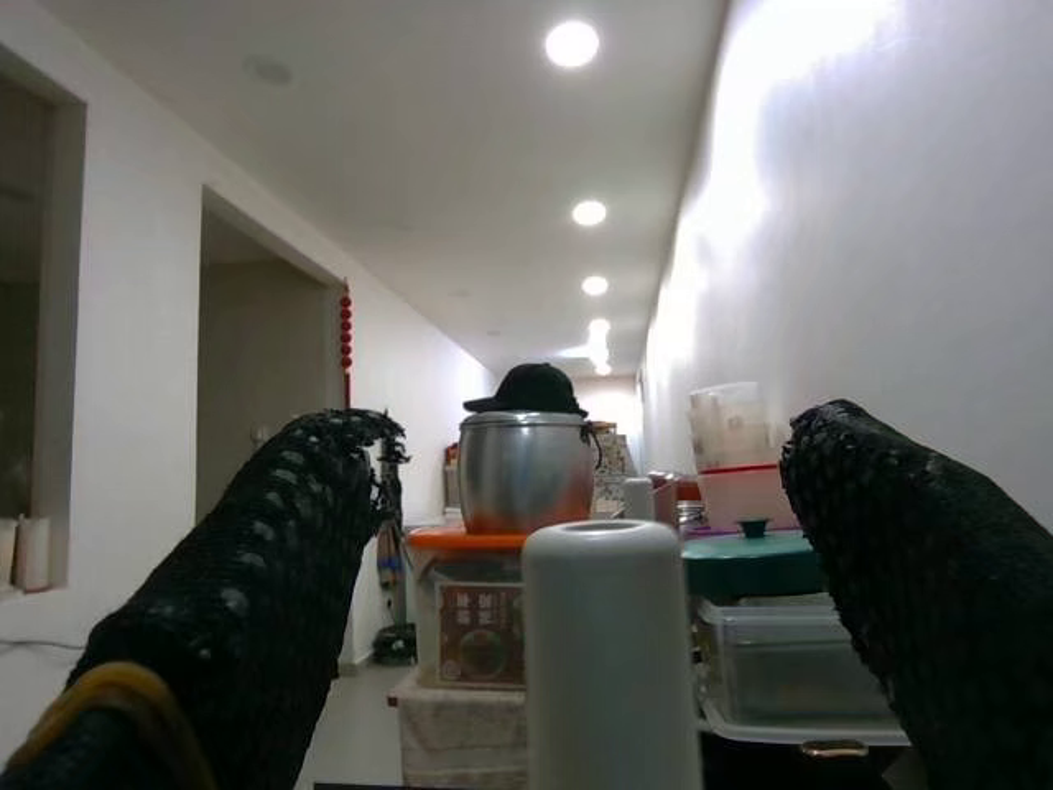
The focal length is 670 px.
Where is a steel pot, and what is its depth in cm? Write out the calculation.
Location: (524, 461)
Opposite edges: (459, 472), (591, 472)
Size in the image = 591 - 459 = 132 px
Real size: about 26.8 cm
Depth = focal length * real size / size in the image = 670 * 26.8 / 132 = 136.0 cm
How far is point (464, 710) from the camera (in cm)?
117.5
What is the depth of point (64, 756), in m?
0.079
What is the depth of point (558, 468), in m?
1.310
